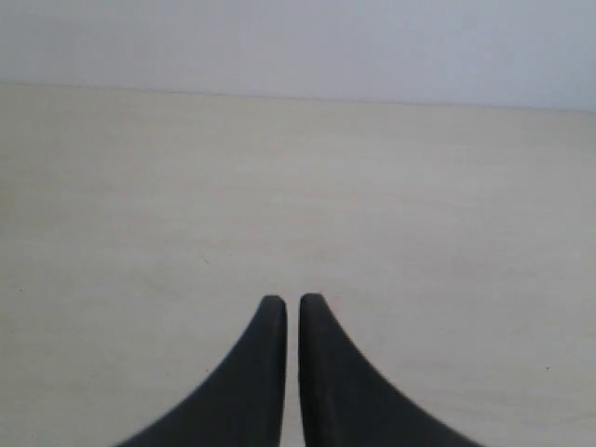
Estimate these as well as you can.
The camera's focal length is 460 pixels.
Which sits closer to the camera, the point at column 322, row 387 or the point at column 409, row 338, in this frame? the point at column 322, row 387
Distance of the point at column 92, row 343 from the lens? ~32.0 centimeters
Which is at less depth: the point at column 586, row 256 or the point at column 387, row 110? the point at column 586, row 256
